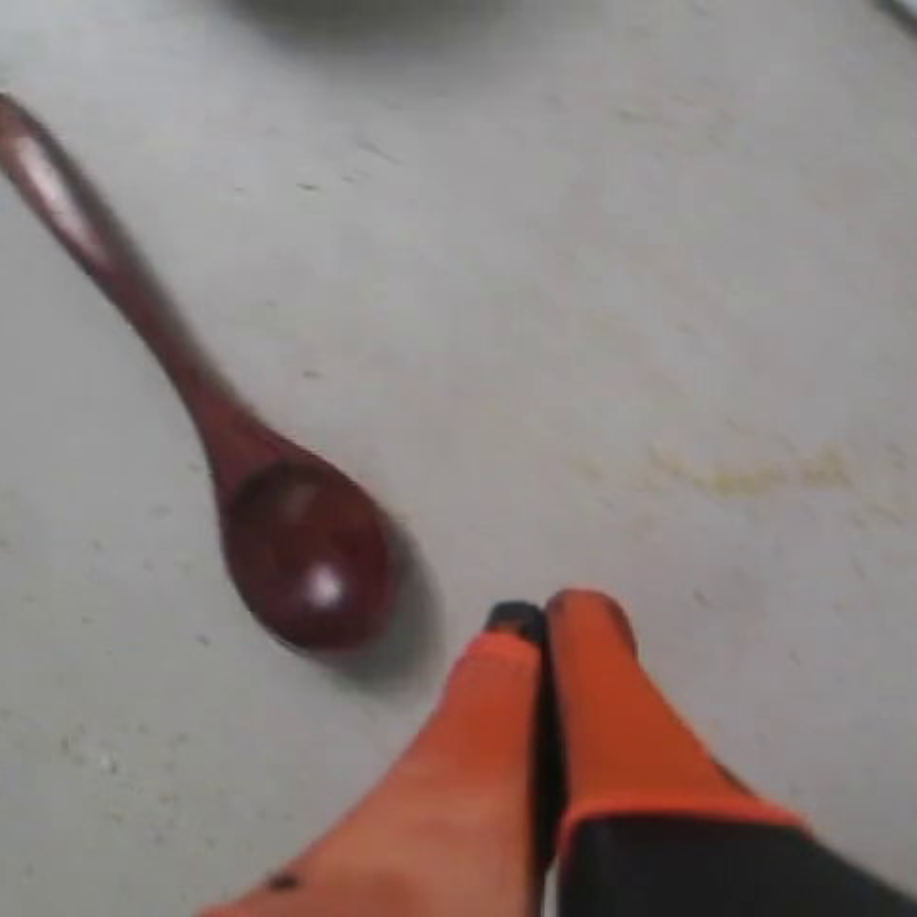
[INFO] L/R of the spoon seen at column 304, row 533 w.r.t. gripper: left
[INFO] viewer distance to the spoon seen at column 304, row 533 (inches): 9
